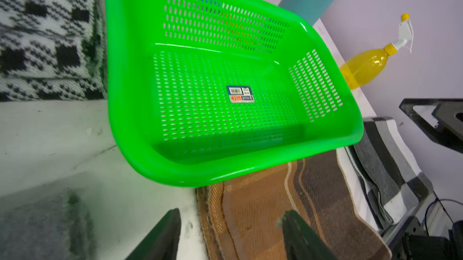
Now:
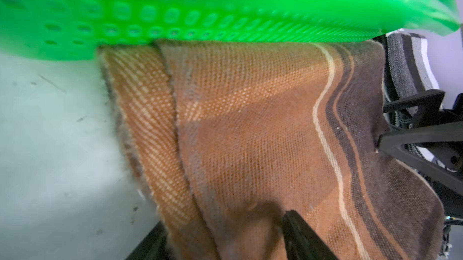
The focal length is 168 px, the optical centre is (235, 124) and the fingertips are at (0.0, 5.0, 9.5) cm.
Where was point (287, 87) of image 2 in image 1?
[265, 176]
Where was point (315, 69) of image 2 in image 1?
[279, 166]
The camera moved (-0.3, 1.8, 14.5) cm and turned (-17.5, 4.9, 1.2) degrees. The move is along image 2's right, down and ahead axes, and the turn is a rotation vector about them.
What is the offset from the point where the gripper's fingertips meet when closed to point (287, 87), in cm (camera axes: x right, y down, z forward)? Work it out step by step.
Match in image 1: (265, 176)
Lens distortion: small, but non-square pixels can throw off triangulation
Estimated depth ~ 9.8 cm
Right of the camera ~ 3.0 cm
Down from the camera ~ -2.0 cm
From the fingertips = (right, down, depth) - fingertips = (3.0, -2.0, 9.8) - (0.0, 5.0, 9.5) = (3.0, -7.0, 0.3) cm
Would the fingertips close on that exact spot? no
